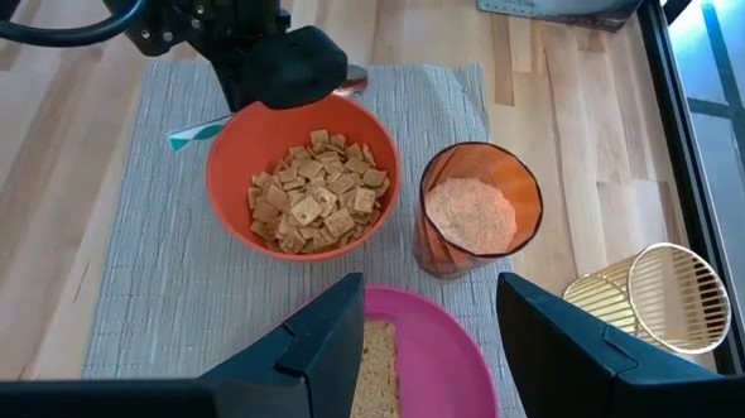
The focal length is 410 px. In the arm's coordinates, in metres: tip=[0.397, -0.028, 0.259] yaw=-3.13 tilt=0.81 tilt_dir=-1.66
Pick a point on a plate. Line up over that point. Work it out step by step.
Plate: pixel (447, 398)
Where the gripper would land: (383, 381)
Gap right in the picture: about 0.054 m
Gap up in the picture: about -0.012 m
Picture right, in the arm's axes = (cos(yaw), sin(yaw)) = (cos(-3.13), sin(-3.13)) = (-1.000, -0.012)
Picture up, in the arm's axes = (-sin(yaw), cos(yaw)) = (0.012, -1.000)
Move = gap right * picture right + gap up * picture up = 0.054 * (-1.000, -0.012) + (-0.012) * (0.012, -1.000) = (-0.054, 0.011) m
Target = tip + move = (0.397, -0.028) + (-0.054, 0.011) = (0.343, -0.017) m
Distance to move = sqrt((-0.054)^2 + 0.011^2) = 0.055 m
Lined up to begin with (within 0.02 m)? 0.055 >= 0.02, so no
